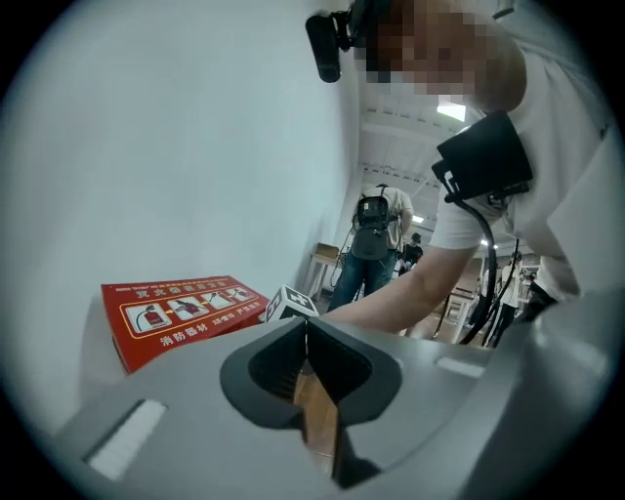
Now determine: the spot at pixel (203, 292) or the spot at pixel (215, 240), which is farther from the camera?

The spot at pixel (215, 240)

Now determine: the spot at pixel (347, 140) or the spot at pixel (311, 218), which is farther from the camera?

The spot at pixel (347, 140)

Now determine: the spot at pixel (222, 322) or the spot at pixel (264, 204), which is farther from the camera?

The spot at pixel (264, 204)

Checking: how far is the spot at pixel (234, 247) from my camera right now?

455mm

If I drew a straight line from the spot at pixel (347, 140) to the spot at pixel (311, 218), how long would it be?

1362mm

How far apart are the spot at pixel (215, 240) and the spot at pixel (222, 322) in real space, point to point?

247mm

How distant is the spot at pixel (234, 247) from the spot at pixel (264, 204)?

204mm

